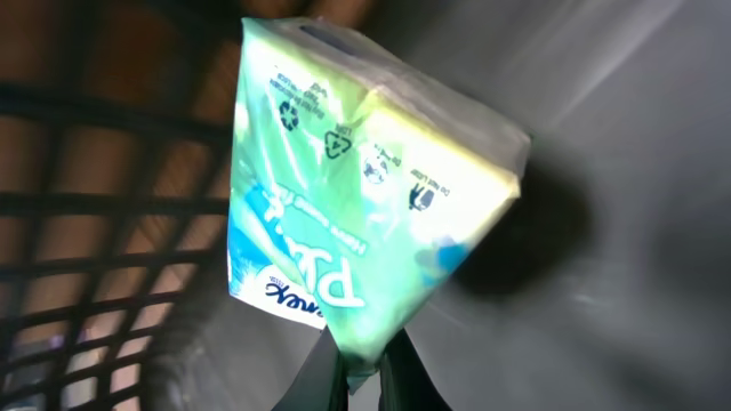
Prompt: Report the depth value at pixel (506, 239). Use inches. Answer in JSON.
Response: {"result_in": 4.2}

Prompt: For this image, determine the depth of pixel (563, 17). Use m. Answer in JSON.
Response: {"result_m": 0.093}

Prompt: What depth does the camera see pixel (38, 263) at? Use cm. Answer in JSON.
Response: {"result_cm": 12.7}

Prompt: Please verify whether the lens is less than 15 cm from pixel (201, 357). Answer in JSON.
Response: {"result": false}

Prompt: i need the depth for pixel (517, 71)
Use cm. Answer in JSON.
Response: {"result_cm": 10.0}

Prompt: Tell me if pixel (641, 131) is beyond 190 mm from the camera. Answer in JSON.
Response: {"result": false}

